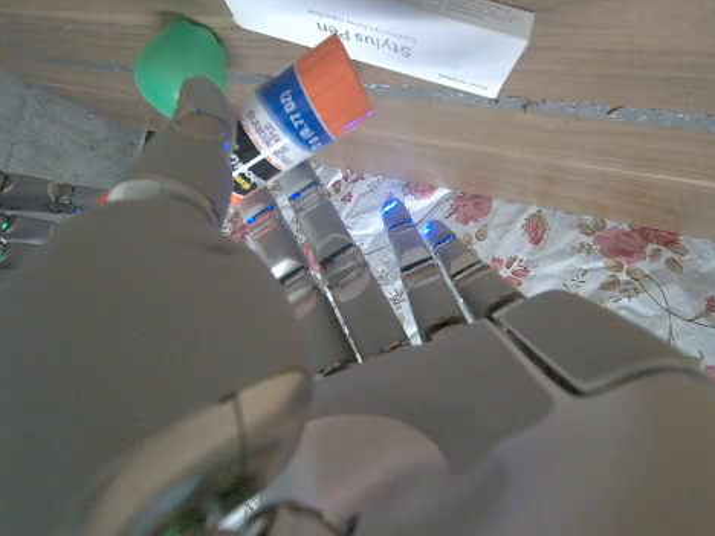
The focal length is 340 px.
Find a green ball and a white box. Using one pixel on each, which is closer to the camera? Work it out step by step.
Green ball: at (184, 54), depth ≈ 27.0 cm
White box: at (431, 32), depth ≈ 19.6 cm
Comparison: 19.6 < 27.0
Closer to the camera: white box
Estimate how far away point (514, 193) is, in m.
0.47
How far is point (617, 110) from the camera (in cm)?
23.8
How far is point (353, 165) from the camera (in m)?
0.56
